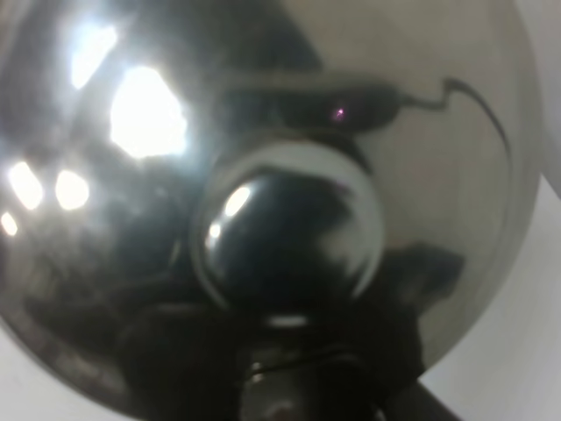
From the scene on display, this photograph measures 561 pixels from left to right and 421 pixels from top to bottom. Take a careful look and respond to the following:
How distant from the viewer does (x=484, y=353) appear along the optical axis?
13.85 inches

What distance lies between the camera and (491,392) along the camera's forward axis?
1.156ft

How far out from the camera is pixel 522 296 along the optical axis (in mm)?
361

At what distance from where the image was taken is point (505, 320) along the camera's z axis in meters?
0.357

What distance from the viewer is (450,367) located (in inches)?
13.58

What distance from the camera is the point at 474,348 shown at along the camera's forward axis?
13.78 inches

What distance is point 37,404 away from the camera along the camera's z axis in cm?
27.8

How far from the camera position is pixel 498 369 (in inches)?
13.95

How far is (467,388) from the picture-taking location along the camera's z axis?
348 millimetres
